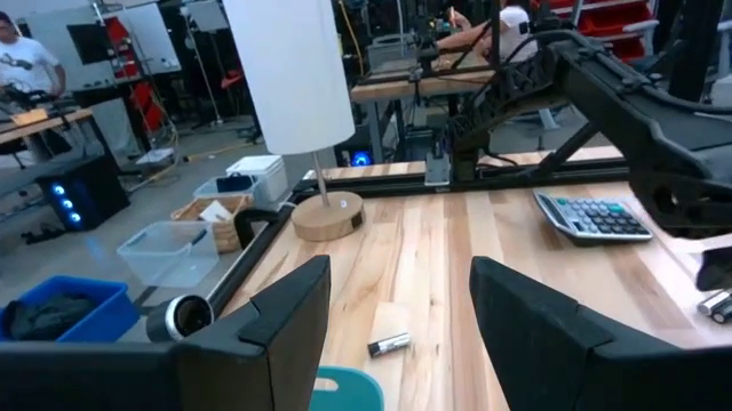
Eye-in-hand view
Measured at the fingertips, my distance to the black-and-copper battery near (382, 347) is 34.7 cm.
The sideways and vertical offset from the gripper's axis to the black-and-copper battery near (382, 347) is 0.4 cm to the right and 24.0 cm down.
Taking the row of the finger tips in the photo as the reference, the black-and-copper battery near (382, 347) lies below it.
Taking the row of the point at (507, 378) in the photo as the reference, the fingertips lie above it.
